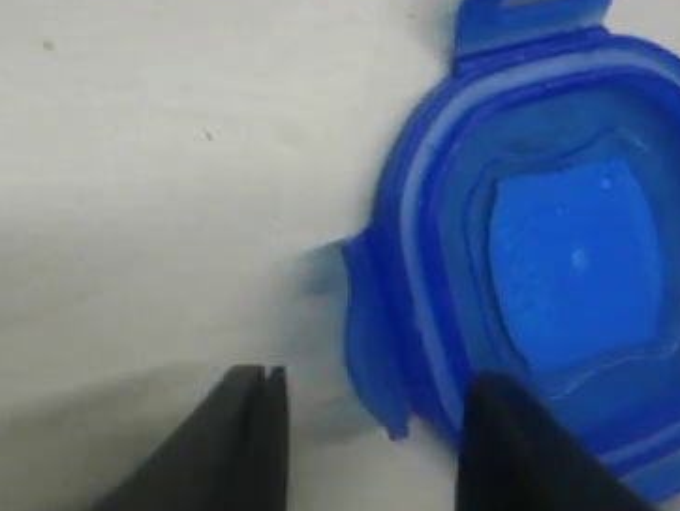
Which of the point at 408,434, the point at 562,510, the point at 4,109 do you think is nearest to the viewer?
the point at 562,510

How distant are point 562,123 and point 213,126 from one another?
0.214 ft

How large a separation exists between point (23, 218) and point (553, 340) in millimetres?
93

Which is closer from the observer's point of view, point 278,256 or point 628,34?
point 278,256

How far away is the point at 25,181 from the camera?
142 millimetres

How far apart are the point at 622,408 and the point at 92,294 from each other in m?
0.10

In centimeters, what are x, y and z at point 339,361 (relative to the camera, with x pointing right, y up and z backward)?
(0.0, -1.8, -15.9)

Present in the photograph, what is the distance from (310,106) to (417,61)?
22 mm

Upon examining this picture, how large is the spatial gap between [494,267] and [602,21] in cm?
5.3

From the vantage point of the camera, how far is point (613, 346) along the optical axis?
0.570ft

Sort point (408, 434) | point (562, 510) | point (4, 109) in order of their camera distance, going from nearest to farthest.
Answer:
point (562, 510), point (4, 109), point (408, 434)

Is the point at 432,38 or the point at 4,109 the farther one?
the point at 432,38

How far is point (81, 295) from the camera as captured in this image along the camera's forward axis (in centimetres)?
14.5

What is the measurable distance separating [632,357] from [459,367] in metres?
0.04

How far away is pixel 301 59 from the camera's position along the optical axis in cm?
15.7

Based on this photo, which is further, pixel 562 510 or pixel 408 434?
pixel 408 434

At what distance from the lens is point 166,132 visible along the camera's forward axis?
14.9 cm

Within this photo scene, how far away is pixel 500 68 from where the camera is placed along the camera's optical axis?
164 millimetres

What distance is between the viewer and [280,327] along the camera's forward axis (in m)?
0.15

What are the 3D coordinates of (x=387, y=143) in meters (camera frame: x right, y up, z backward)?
(0.008, 0.020, -0.162)

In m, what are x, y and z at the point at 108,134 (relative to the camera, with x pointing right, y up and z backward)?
(-0.036, 0.019, -0.146)

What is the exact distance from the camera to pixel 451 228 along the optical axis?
16.2 cm

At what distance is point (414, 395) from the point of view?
0.16 meters
